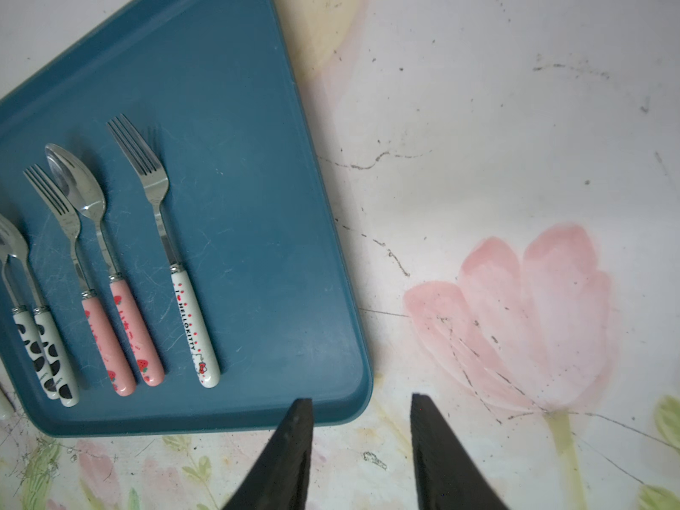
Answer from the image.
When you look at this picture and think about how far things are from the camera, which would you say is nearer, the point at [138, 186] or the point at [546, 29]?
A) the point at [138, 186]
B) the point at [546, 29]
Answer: B
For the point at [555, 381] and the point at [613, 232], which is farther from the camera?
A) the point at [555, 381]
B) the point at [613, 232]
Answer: A
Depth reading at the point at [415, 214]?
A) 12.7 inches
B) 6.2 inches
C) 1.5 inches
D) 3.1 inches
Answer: B
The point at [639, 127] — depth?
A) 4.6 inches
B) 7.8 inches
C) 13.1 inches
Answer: A
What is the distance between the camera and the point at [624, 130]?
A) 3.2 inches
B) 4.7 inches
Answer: B
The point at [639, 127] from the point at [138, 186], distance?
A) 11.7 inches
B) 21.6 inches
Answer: A
